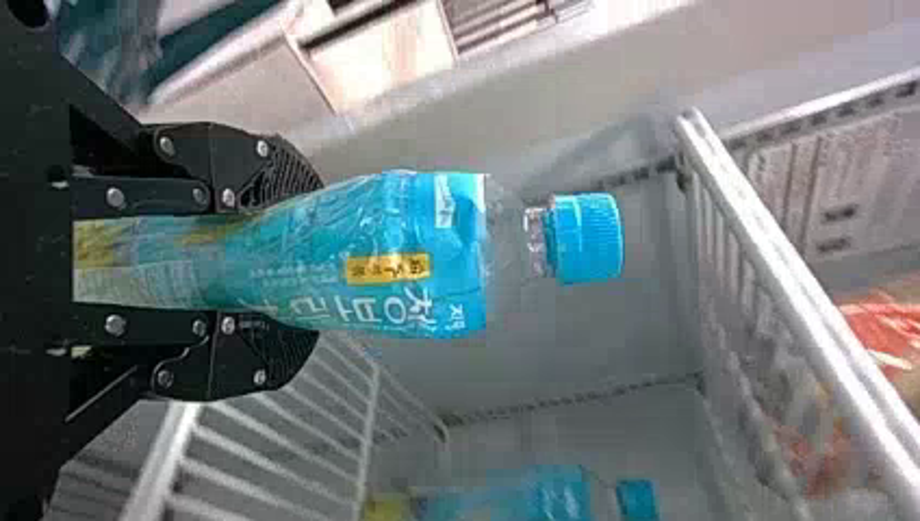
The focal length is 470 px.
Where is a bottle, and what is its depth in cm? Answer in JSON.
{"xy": [393, 255], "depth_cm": 11.7}
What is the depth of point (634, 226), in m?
0.324
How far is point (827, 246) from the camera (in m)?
0.346
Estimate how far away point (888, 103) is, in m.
0.260
